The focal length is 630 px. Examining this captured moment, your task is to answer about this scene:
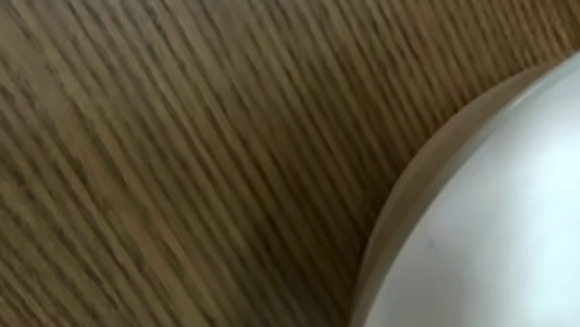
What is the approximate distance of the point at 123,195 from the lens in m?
0.120

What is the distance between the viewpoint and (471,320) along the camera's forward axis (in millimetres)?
126

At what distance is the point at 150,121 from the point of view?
117mm

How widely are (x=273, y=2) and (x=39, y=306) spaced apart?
7.1 cm

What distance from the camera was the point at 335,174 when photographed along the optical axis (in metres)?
0.120

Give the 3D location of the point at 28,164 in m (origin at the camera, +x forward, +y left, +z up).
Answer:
(0.118, 0.046, 0.000)

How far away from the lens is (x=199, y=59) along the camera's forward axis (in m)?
0.115

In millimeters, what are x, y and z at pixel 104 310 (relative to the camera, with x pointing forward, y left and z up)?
(125, 35, -28)

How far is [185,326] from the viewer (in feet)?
0.414

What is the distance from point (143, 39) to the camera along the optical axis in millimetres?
114

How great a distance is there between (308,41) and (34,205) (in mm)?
57

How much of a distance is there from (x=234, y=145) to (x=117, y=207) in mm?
24

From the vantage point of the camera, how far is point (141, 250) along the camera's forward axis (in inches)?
4.82

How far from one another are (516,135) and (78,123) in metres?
0.079

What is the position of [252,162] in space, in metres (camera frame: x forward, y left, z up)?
(0.119, 0.007, 0.000)

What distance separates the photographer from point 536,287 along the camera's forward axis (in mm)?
124

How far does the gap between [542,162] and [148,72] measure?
0.243 ft

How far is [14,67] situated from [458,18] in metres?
0.078
